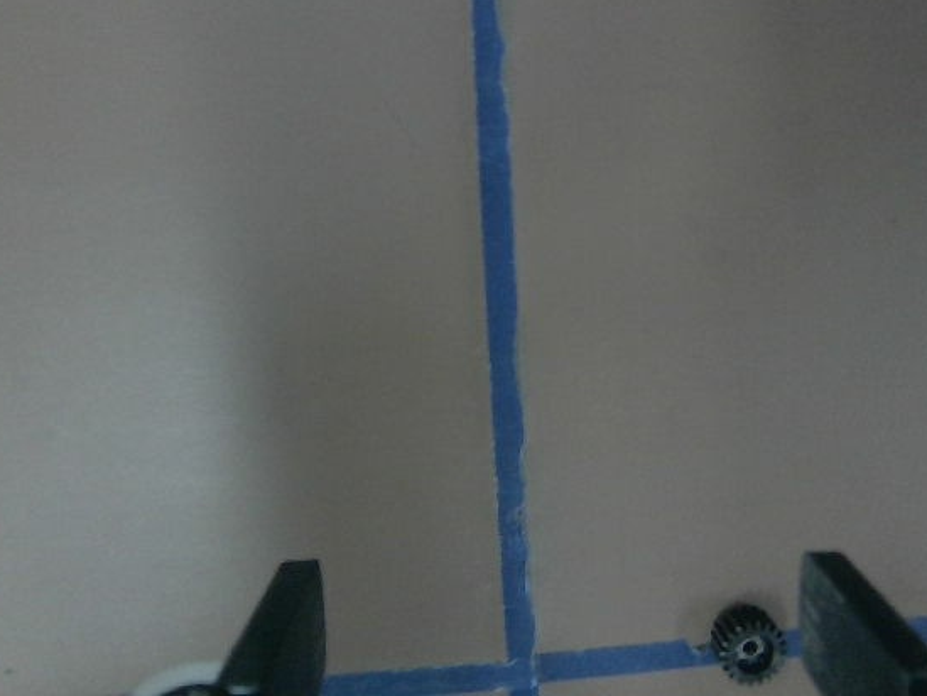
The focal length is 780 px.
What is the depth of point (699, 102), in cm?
24.3
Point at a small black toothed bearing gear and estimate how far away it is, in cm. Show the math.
Position in the image: (747, 637)
Opposite edges: (720, 660), (776, 625)
Size in pixels = sqrt((776 - 720)^2 + (660 - 625)^2) = 66 px
Actual size ≈ 2.1 cm
Distance from the camera = focal length * actual size / size in pixels = 780 * 2.1 / 66 = 24.8 cm
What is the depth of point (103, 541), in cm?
24.9
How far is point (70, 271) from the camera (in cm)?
24.2
